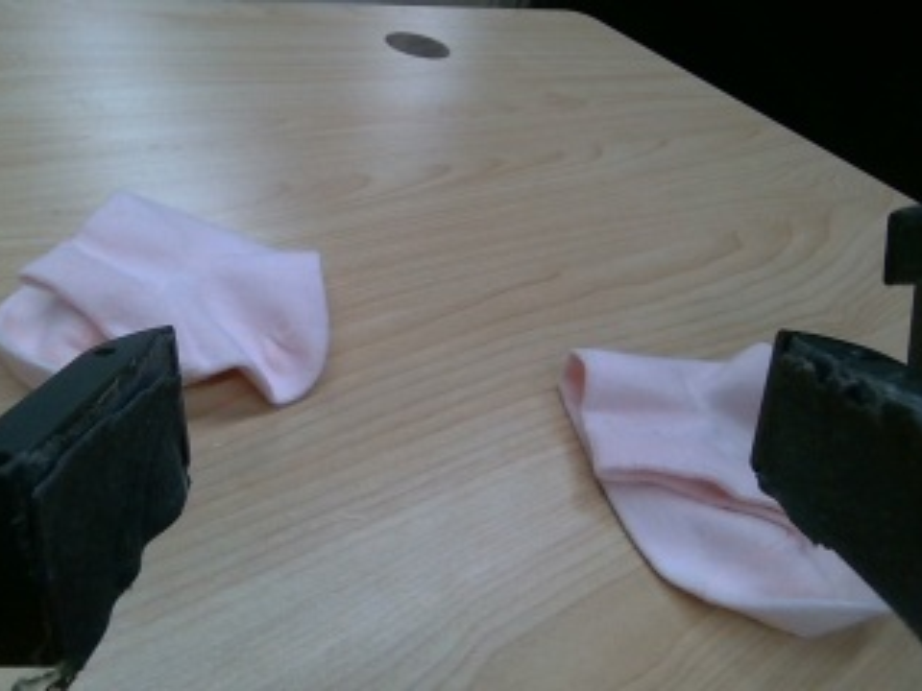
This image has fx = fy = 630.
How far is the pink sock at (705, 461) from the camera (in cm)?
19.9
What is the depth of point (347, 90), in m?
0.38
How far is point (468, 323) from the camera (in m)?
0.24
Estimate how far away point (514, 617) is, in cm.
16.4
